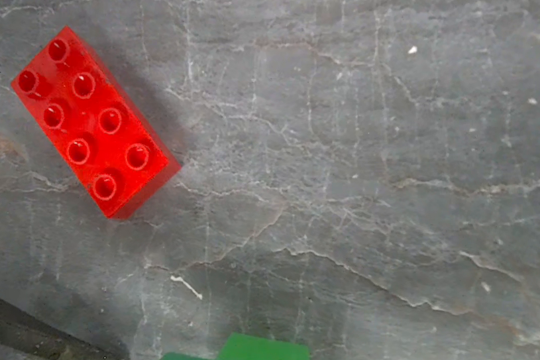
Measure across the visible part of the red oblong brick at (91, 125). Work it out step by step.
True size ≈ 3.3 cm
Edges: (57, 152), (128, 99)
Apparent size = sqrt((128 - 57)^2 + (152 - 99)^2) = 89 px
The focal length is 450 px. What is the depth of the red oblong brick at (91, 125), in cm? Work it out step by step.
Depth = focal length * true size / apparent size = 450 * 3.3 / 89 = 16.7 cm
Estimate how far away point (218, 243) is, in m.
0.183
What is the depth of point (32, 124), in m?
0.193
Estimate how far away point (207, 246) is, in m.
0.184
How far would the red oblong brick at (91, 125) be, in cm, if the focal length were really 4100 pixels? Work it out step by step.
Depth = focal length * true size / apparent size = 4100 * 3.3 / 89 = 152.0 cm
